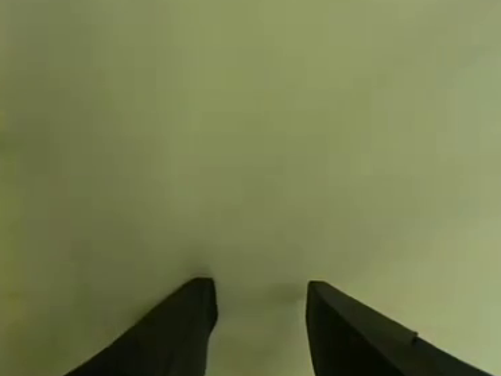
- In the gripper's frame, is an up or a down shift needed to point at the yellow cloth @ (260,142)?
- Up.
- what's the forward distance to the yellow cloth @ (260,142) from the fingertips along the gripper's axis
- 0.8 centimetres.
